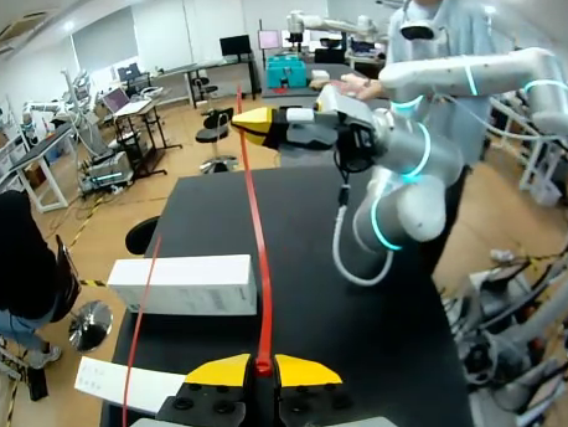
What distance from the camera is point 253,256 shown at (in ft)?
1.938

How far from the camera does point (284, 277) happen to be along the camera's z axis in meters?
0.542

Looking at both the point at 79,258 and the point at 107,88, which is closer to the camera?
the point at 79,258

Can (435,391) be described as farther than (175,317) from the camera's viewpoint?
No

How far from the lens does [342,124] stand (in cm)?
33.5

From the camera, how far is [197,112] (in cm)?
409.0

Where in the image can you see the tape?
(258, 246)

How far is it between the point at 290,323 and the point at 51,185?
301.9 cm

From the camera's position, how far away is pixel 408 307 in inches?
18.47

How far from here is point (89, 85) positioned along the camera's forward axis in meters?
2.241

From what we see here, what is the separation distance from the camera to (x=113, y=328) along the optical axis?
1217 millimetres

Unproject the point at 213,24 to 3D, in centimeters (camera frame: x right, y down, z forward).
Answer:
(-121.6, -361.9, 387.8)

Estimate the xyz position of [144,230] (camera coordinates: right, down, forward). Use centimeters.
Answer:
(-51.9, 5.2, 88.3)

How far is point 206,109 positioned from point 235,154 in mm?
1974

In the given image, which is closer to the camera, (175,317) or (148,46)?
(175,317)

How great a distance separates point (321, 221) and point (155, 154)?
114.94 inches

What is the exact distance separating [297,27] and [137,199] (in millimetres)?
2052

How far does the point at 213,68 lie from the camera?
4.111 metres
